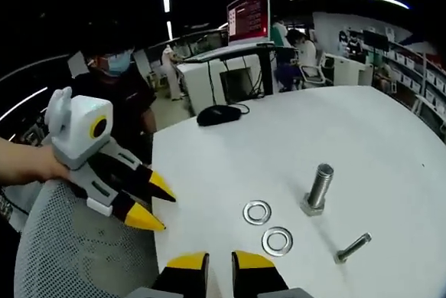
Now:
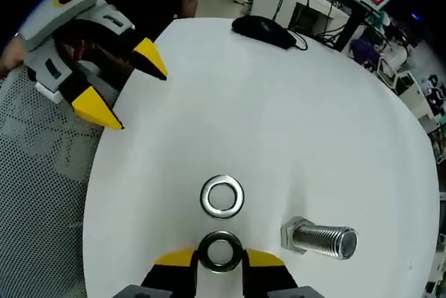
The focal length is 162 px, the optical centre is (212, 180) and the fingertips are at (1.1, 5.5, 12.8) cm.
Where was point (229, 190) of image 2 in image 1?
[259, 207]
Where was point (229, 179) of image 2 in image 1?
[256, 202]
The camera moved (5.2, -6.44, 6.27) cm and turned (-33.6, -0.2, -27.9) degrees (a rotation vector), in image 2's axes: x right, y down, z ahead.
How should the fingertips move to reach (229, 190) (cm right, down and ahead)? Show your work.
Match in image 1: (259, 207)
Lens distortion: small
Corrected for the turn = (259, 207) rotated by (33.6, 0.2, 27.9) degrees = (266, 133)
Shift in y = 133 - 190 = -57 px
Pixels from centre = 133 - 180 = -47 px
Depth = (focal length * move down - pixels from centre * move ahead) / shift = (162 * (-6.44) - (-47) * 6.27) / (-57) = (-1043.28 - (-294.69)) / (-57) = -748.59 / (-57) = 13.1 cm
Right of the camera = (x - centre x) * depth / focal length = (229 - 212) * 13.1 / 162 = 1.4 cm
Down from the camera = (y - centre y) * depth / focal length = (190 - 180) * 13.1 / 162 = 0.8 cm
From the fingertips = (right, down, depth) - fingertips = (1.4, 0.8, 13.1) - (1.1, 5.5, 12.8) = (0.3, -4.7, 0.3) cm
Between the fingers? no
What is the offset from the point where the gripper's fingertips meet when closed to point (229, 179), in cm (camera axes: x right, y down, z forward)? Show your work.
Match in image 1: (256, 202)
Lens distortion: small
Corrected for the turn = (256, 202) rotated by (33.6, 0.2, 27.9) degrees = (267, 126)
Shift in y = 126 - 179 = -53 px
Pixels from centre = 126 - 180 = -54 px
Depth = (focal length * move down - pixels from centre * move ahead) / shift = (162 * (-6.44) - (-54) * 6.27) / (-53) = (-1043.28 - (-338.58)) / (-53) = -704.7 / (-53) = 13.3 cm
Right of the camera = (x - centre x) * depth / focal length = (229 - 212) * 13.3 / 162 = 1.4 cm
Down from the camera = (y - centre y) * depth / focal length = (179 - 180) * 13.3 / 162 = -0.1 cm
From the fingertips = (right, down, depth) - fingertips = (1.4, -0.1, 13.3) - (1.1, 5.5, 12.8) = (0.3, -5.6, 0.5) cm
Between the fingers? no
